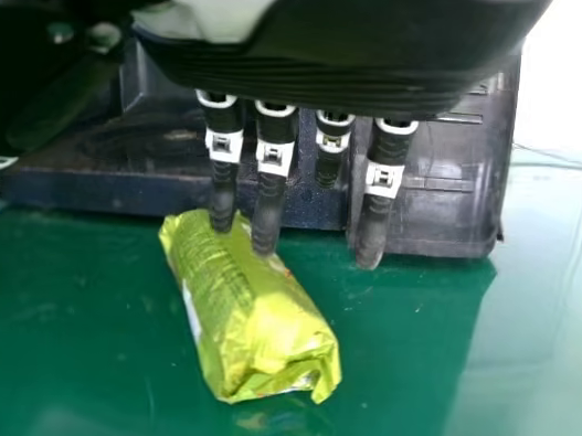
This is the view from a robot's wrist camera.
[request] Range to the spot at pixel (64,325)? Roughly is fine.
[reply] 20 cm
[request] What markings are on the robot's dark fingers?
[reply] White bands with small dark square-like marks
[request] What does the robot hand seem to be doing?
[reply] Reaching to pick up a packet
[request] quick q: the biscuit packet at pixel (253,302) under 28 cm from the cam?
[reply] yes
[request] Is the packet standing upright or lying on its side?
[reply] The packet is lying on its side.
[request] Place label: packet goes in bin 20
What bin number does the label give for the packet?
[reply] The label says the packet goes in bin 20.
